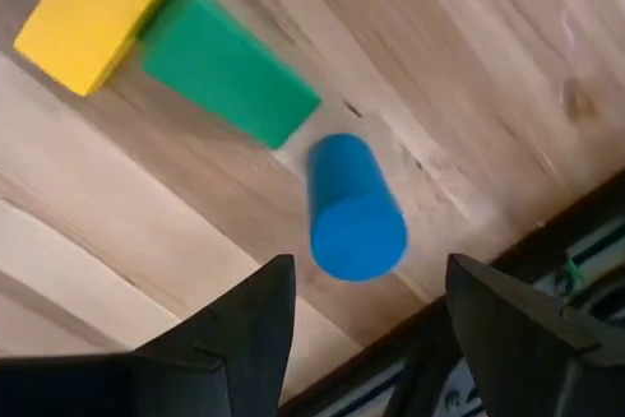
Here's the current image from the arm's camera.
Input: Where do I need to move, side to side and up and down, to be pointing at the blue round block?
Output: 0.5 cm to the left, 0.8 cm up.
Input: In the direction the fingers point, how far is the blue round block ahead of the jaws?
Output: 2.1 cm.
